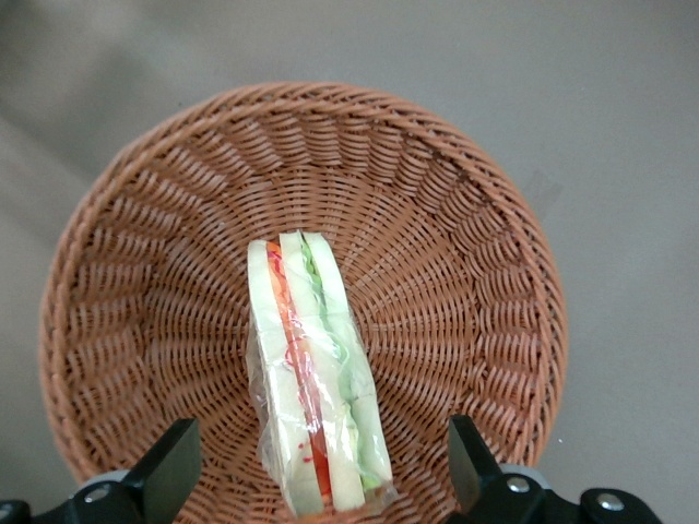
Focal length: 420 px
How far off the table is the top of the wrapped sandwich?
About 123 millimetres
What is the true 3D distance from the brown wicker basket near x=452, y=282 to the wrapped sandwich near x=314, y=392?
About 130 millimetres
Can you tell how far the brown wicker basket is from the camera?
About 280 millimetres
